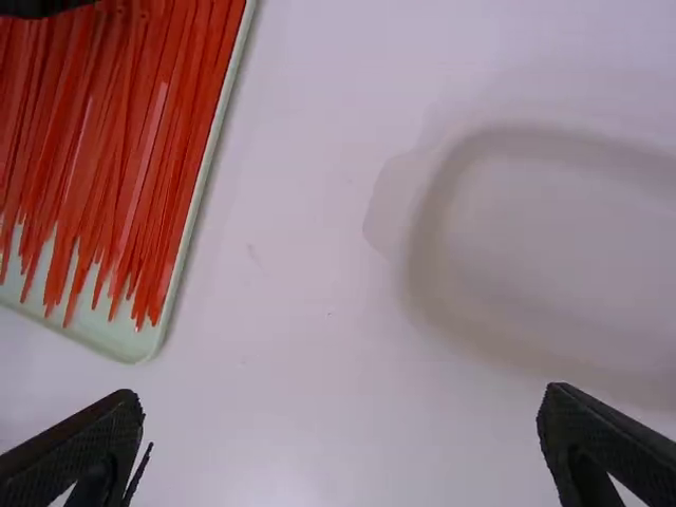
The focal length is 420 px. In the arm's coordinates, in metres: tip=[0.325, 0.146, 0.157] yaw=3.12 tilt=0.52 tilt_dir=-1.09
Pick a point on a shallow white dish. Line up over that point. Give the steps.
Shallow white dish: at (548, 243)
Going straight down, the gripper lands at: (418, 309)
Gap right in the image: about 0.080 m
Gap up in the image: about 0.043 m
Image right, in the arm's axes = (cos(yaw), sin(yaw)) = (cos(3.12), sin(3.12)) = (-1.000, 0.022)
Image up, in the arm's axes = (-sin(yaw), cos(yaw)) = (-0.022, -1.000)
Move = gap right * image right + gap up * image up = 0.080 * (-1.000, 0.022) + 0.043 * (-0.022, -1.000) = (-0.081, -0.041) m
Target = tip + move = (0.325, 0.146) + (-0.081, -0.041) = (0.244, 0.105) m
Length of the move = sqrt((-0.081)^2 + (-0.041)^2) = 0.091 m
Lined up already (within 0.02 m)? 0.091 >= 0.02, so no
